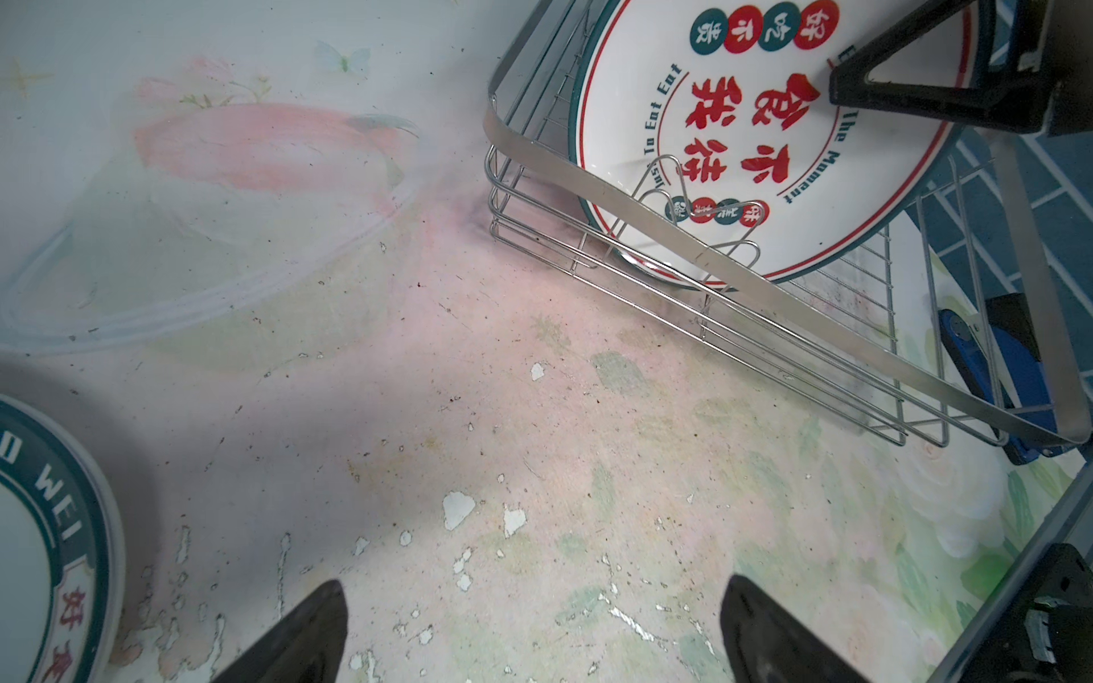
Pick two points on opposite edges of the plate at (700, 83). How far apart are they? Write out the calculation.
Real size ≈ 21.7 cm
Edges: (570, 140), (946, 140)
Size in the image = 946 - 570 = 376 px
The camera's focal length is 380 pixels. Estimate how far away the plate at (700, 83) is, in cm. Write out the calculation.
Depth = focal length · real size / size in the image = 380 · 21.7 / 376 = 21.9 cm
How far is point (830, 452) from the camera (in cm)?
32.2
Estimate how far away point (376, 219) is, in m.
0.275
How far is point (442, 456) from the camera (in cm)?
23.7
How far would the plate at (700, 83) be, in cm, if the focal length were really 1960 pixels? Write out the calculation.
Depth = focal length · real size / size in the image = 1960 · 21.7 / 376 = 113.1 cm
